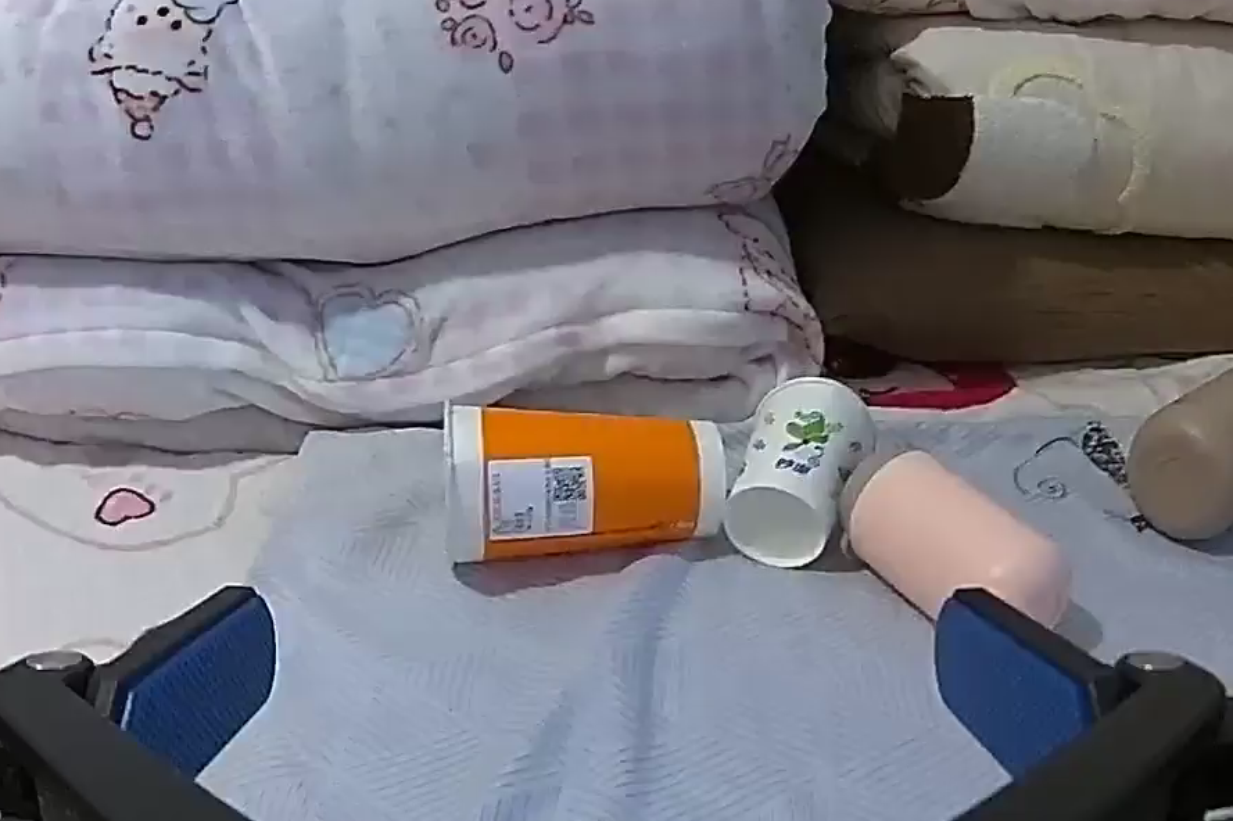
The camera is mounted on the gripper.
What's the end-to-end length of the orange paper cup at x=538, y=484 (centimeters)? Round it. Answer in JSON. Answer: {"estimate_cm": 14}
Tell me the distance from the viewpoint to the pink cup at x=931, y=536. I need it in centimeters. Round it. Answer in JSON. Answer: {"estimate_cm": 45}
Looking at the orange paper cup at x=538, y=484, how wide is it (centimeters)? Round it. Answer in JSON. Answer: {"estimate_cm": 7}
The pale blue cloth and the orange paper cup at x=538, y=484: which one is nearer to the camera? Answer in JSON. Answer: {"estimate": "pale blue cloth"}
